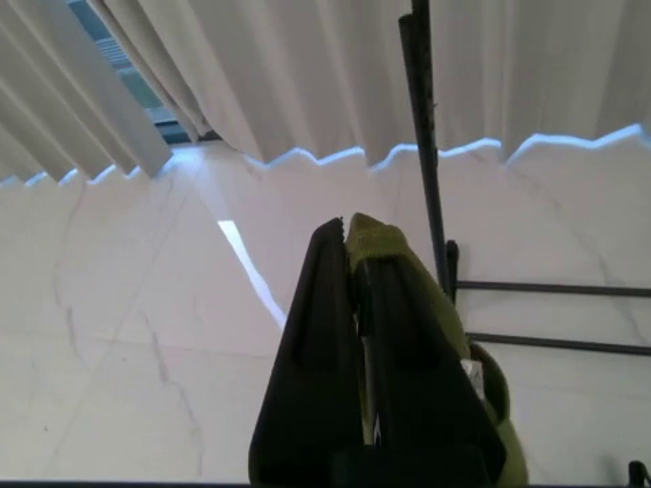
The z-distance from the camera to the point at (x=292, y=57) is 128.9 cm.
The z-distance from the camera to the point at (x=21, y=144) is 174.8 cm.
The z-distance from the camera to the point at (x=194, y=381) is 115.2 cm.
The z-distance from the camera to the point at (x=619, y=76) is 114.3 cm.
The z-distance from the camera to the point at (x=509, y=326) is 104.2 cm.
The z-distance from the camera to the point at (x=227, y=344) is 119.9 cm.
